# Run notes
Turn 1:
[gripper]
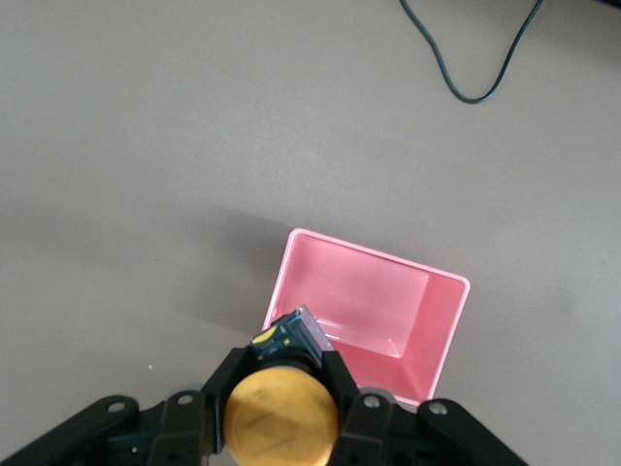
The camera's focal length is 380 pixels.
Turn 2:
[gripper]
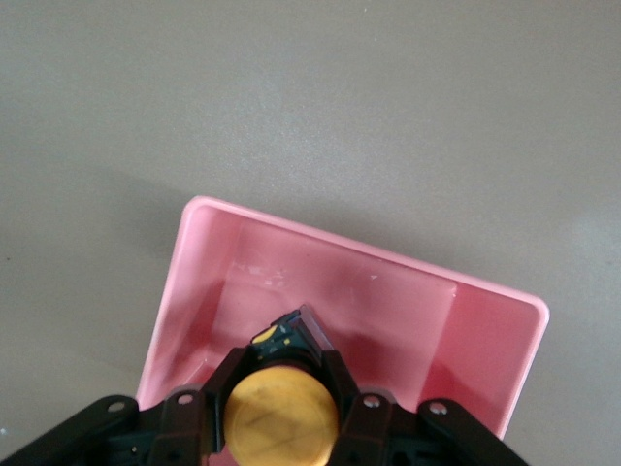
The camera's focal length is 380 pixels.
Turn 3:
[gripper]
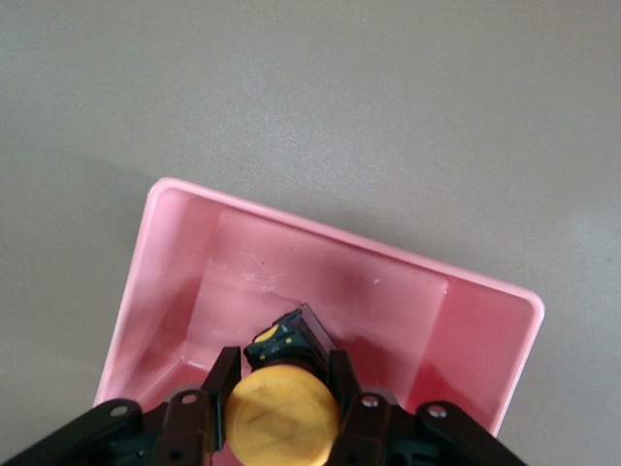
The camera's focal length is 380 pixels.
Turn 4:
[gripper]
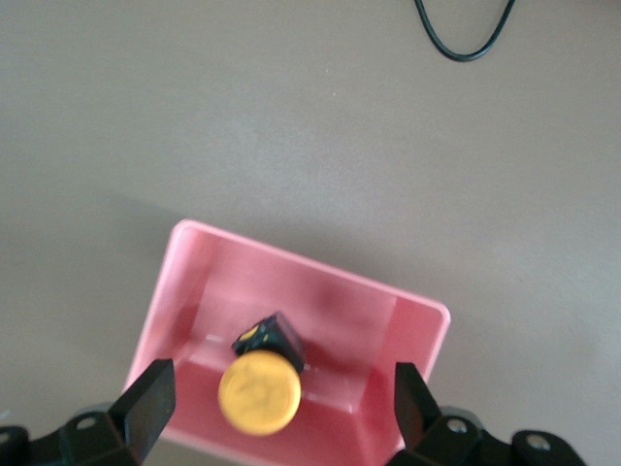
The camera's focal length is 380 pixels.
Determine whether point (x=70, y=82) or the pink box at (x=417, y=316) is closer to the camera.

the pink box at (x=417, y=316)

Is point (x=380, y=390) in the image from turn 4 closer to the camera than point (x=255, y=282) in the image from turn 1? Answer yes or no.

yes

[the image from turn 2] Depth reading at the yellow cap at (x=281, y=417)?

122 millimeters

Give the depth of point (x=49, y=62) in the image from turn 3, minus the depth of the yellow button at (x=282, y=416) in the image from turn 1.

74 millimeters

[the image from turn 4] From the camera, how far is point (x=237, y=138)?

250 millimeters

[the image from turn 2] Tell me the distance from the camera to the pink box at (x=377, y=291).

212 millimeters

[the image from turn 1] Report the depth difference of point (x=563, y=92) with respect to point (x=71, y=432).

244 millimeters

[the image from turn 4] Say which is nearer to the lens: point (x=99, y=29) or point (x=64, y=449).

point (x=64, y=449)

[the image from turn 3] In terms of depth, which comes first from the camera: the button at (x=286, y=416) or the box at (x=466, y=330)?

the button

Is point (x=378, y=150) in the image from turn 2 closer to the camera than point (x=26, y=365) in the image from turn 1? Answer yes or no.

yes

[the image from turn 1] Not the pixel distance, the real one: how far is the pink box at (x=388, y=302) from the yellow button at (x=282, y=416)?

251 millimeters

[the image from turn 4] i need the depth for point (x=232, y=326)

256 millimeters

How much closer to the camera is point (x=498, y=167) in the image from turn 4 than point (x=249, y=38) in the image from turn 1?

84 millimeters

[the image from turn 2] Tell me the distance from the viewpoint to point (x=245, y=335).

216 millimeters

